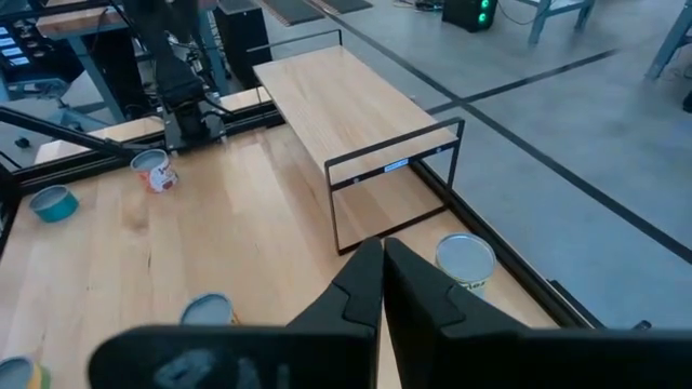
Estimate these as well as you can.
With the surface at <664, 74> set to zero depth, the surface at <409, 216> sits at -199 cm.
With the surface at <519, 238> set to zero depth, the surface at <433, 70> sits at 127 cm.
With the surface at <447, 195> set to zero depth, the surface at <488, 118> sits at 170 cm.
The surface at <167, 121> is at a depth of 79 cm.
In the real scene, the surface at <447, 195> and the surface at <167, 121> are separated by 64 cm, point to point.
